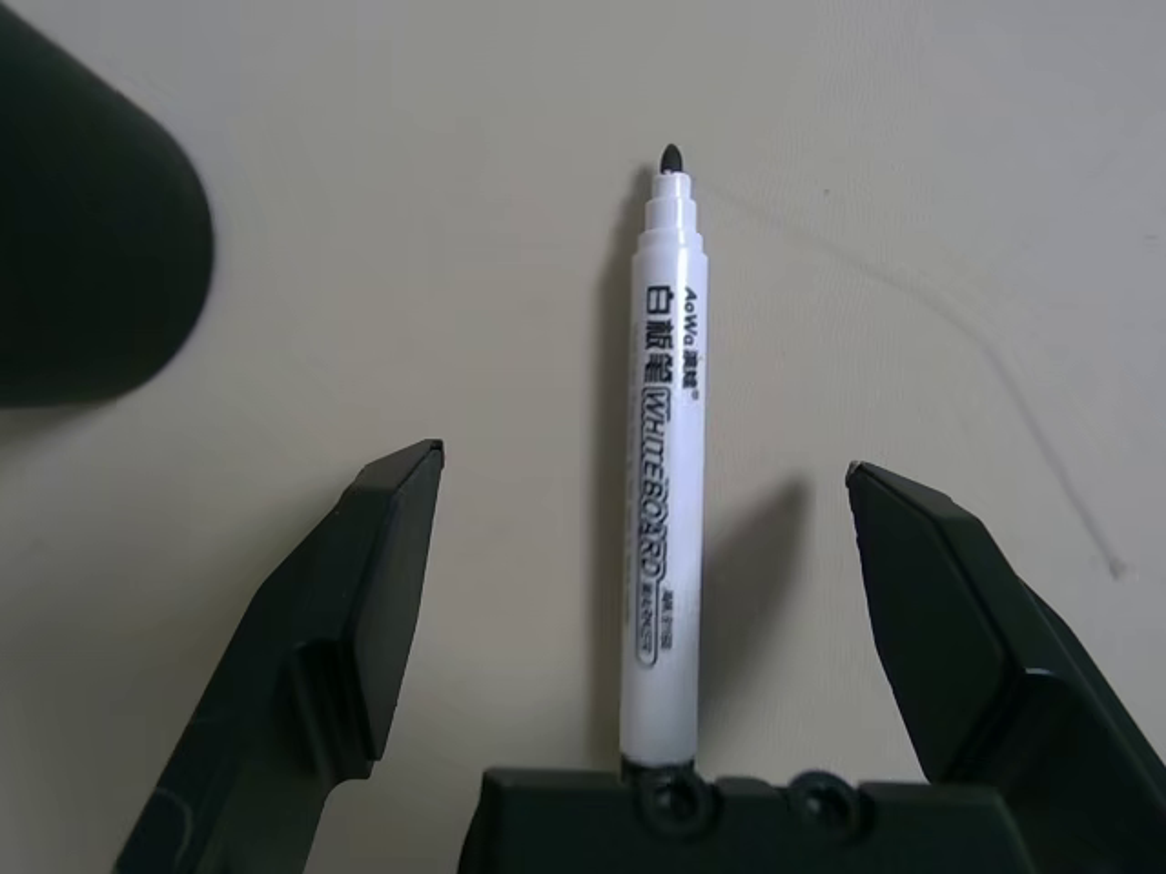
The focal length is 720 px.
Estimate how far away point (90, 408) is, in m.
0.146
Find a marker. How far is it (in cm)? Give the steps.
Position in the image: (660, 508)
Opposite edges: (630, 456), (704, 458)
Size in the image = √((704 - 630)² + (458 - 456)²) = 74 px
Actual size ≈ 1.3 cm
Distance = focal length × actual size / size in the image = 720 × 1.3 / 74 = 12.6 cm
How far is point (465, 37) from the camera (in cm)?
14.2
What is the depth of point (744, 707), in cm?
14.4
